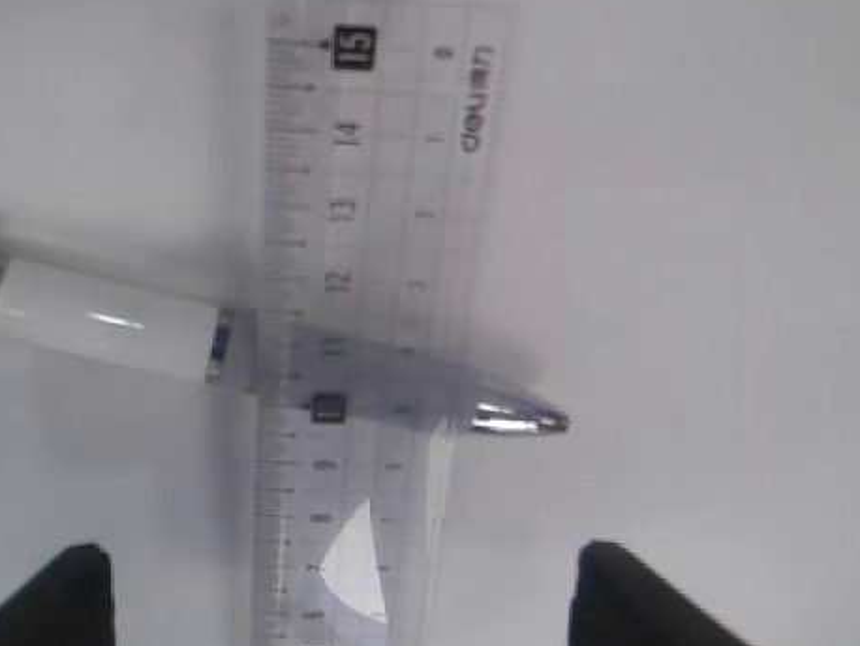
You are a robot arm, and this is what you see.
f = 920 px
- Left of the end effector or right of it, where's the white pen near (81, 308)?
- Easy: left.
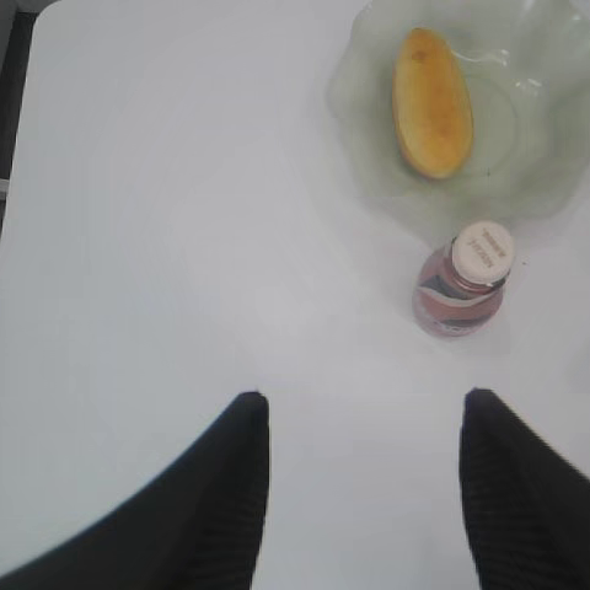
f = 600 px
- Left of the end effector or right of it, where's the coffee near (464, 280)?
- Easy: right.
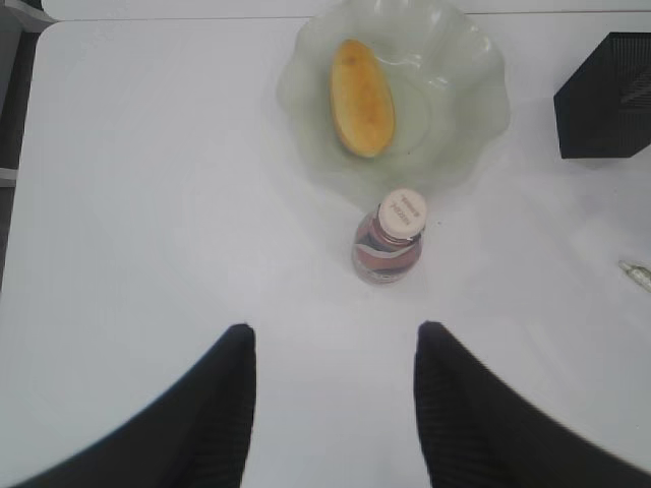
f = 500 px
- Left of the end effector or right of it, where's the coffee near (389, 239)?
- Easy: right.
